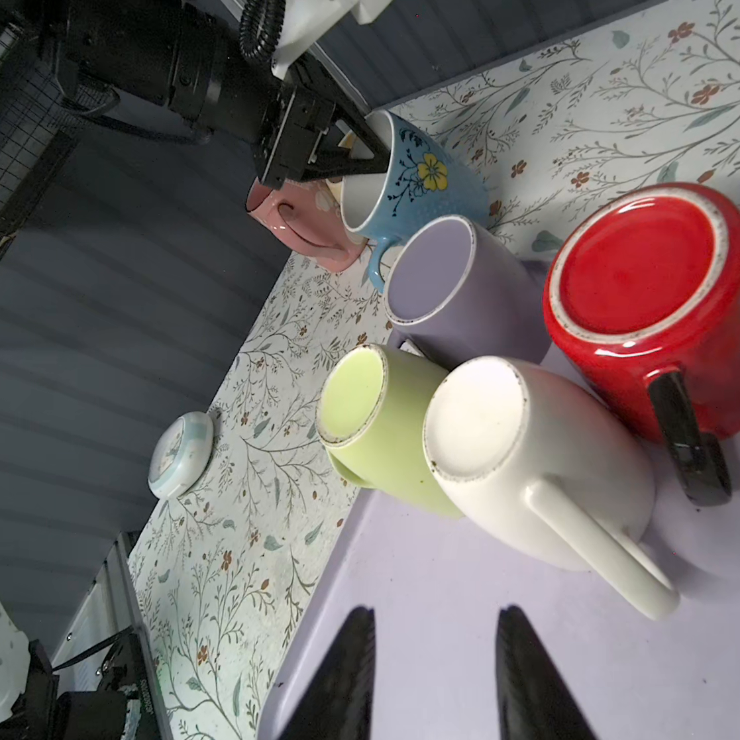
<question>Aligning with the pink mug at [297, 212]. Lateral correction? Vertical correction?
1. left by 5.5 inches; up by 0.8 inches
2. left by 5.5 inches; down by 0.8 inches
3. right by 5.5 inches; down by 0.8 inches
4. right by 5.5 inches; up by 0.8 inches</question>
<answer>1</answer>
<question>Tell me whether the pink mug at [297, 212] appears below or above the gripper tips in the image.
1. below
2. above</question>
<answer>2</answer>
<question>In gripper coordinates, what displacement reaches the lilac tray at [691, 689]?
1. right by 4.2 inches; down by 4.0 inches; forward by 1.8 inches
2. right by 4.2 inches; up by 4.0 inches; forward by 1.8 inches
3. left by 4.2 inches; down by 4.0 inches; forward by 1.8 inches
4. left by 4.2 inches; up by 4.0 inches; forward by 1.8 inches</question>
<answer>1</answer>
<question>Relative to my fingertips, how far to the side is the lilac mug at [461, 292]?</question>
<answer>right by 0.7 inches</answer>
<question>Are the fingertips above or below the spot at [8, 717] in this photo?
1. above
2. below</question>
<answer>1</answer>
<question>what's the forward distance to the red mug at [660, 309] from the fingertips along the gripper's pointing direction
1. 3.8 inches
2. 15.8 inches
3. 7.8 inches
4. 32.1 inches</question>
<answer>1</answer>
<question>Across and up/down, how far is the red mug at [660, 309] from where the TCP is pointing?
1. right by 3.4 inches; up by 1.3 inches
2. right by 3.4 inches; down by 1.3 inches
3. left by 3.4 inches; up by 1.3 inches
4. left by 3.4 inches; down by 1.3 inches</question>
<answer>1</answer>
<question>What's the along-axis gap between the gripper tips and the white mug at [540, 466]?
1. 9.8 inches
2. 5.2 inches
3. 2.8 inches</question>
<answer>3</answer>
